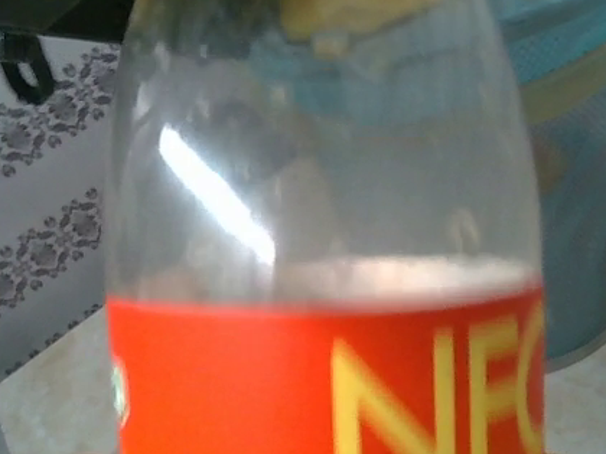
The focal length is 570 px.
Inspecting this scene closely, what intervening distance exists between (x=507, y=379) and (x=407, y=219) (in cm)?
2.1

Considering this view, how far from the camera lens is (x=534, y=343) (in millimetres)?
66

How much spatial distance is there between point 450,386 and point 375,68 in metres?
0.037

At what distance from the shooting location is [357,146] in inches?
2.55

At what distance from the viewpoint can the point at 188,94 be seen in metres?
0.069

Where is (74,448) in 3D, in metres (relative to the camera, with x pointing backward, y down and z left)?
(-0.524, 0.210, 0.217)

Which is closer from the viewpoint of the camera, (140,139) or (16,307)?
(140,139)

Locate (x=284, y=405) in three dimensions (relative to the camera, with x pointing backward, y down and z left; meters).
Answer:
(-0.058, 0.019, 0.002)

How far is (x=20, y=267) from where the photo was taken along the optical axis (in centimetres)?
68.2

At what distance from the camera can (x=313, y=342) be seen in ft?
0.192

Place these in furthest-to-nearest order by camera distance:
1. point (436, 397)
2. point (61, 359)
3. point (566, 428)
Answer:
1. point (61, 359)
2. point (566, 428)
3. point (436, 397)

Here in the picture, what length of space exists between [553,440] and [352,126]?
1.281 ft

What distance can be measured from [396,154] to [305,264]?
0.016 meters

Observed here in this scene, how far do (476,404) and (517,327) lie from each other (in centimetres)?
1.0

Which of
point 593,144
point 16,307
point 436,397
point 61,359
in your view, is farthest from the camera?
point 16,307

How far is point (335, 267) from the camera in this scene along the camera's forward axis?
0.061 metres

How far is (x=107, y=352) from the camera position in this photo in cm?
61.8

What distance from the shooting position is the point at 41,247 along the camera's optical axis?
2.260 feet

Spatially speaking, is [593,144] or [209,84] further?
[593,144]

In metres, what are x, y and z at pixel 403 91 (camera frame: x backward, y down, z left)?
(-0.066, -0.015, -0.012)

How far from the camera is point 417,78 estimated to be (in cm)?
6.7

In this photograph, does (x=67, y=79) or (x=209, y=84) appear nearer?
(x=209, y=84)
